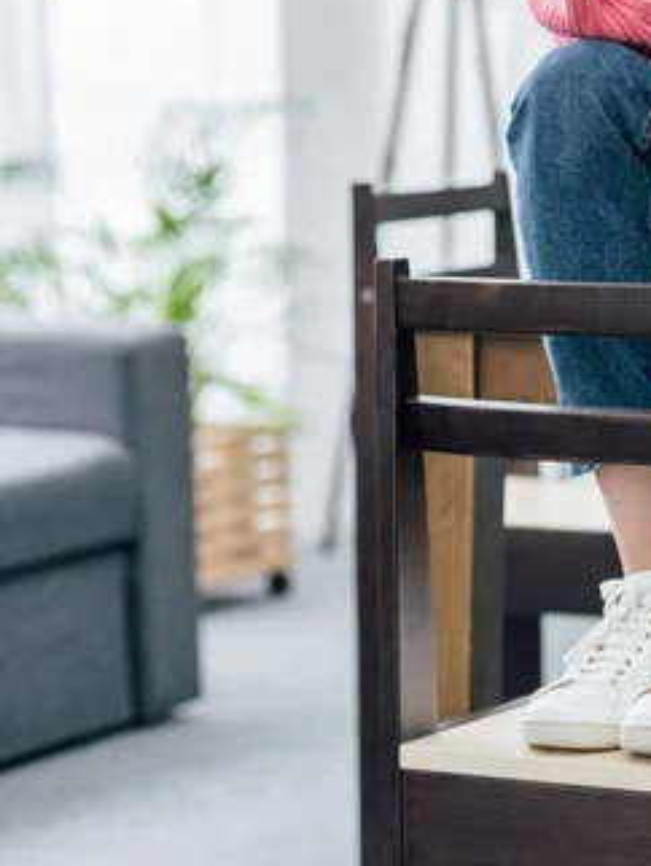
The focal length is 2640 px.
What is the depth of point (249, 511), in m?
4.238
